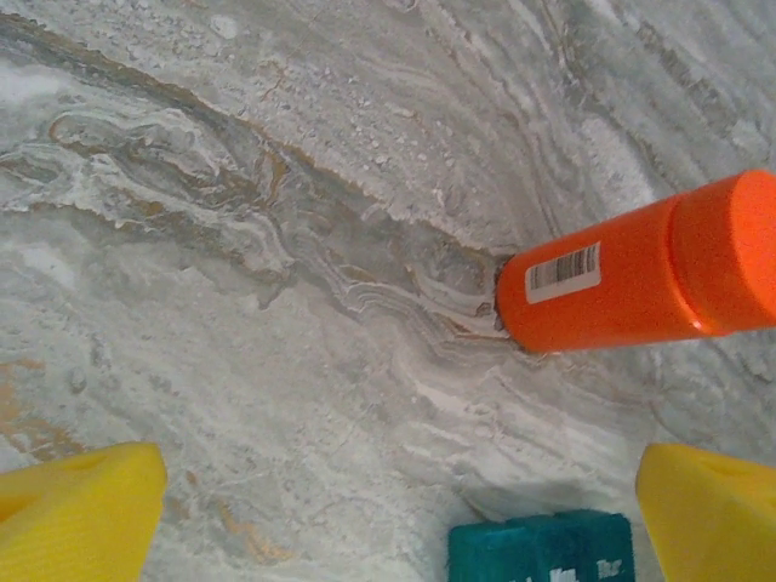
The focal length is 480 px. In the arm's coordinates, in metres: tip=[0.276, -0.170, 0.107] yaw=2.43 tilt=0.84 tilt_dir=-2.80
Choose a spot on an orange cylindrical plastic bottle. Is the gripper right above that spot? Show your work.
Orange cylindrical plastic bottle: pixel (680, 267)
Where the gripper would land: (277, 446)
Offset right in the image ≈ 0.100 m
Offset up in the image ≈ 0.057 m
Image right, in the arm's axes = (cos(yaw), sin(yaw)) = (cos(2.43), sin(2.43)) = (-0.757, 0.653)
Image up, in the arm's axes = (-sin(yaw), cos(yaw)) = (-0.653, -0.757)
Move = offset right × image right + offset up × image up = 0.100 × (-0.757, 0.653) + 0.057 × (-0.653, -0.757) = (-0.113, 0.022) m
New position = tip + move = (0.276, -0.170) + (-0.113, 0.022) = (0.163, -0.148) m
Distance to move = √((-0.113)² + 0.022²) = 0.115 m
Lined up (within 0.02 m)? 0.115 ≥ 0.02, so no
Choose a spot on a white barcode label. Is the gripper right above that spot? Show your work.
White barcode label: pixel (575, 272)
Where the gripper would land: (277, 446)
Offset right in the image ≈ 0.099 m
Offset up in the image ≈ 0.066 m
Image right, in the arm's axes = (cos(yaw), sin(yaw)) = (cos(2.43), sin(2.43)) = (-0.757, 0.653)
Image up, in the arm's axes = (-sin(yaw), cos(yaw)) = (-0.653, -0.757)
Move = offset right × image right + offset up × image up = 0.099 × (-0.757, 0.653) + 0.066 × (-0.653, -0.757) = (-0.118, 0.015) m
New position = tip + move = (0.276, -0.170) + (-0.118, 0.015) = (0.158, -0.155) m
Distance to move = √((-0.118)² + 0.015²) = 0.119 m
Lined up (within 0.02 m)? 0.119 ≥ 0.02, so no
